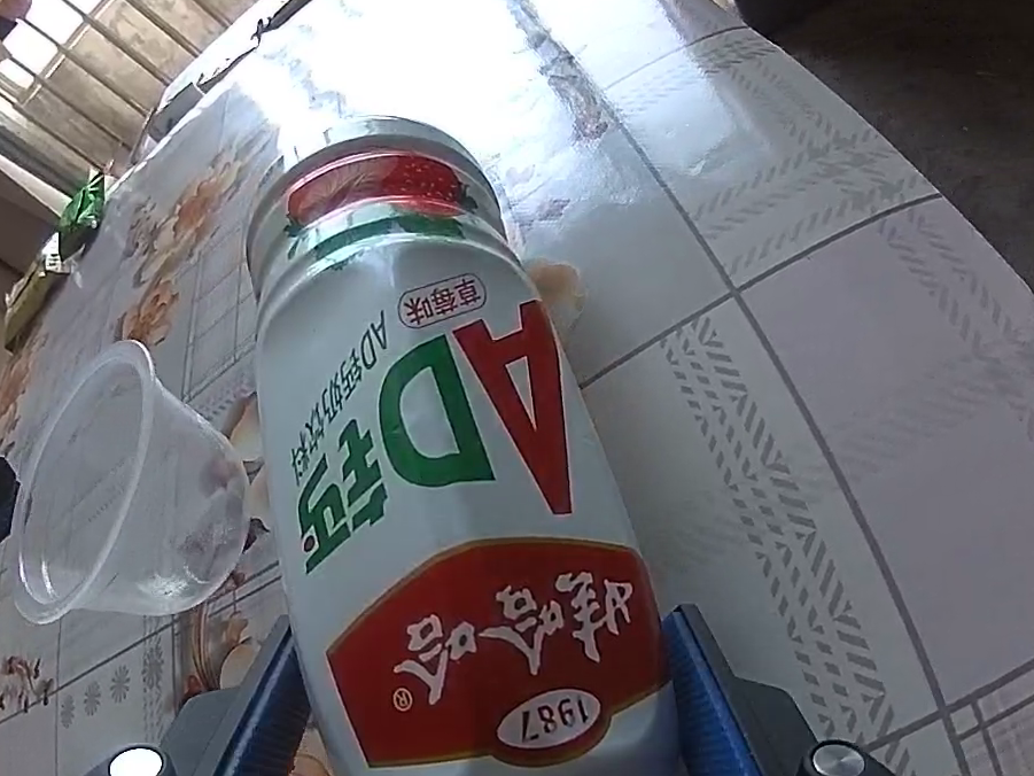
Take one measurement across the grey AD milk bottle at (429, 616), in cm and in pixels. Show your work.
True size ≈ 5.5 cm
Endpoints: (297, 649), (645, 563)
Size in pixels = √((645 − 297)² + (649 − 563)²) = 358 px
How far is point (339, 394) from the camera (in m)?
0.11
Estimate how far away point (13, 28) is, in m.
1.45
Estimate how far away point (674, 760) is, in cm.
9.6
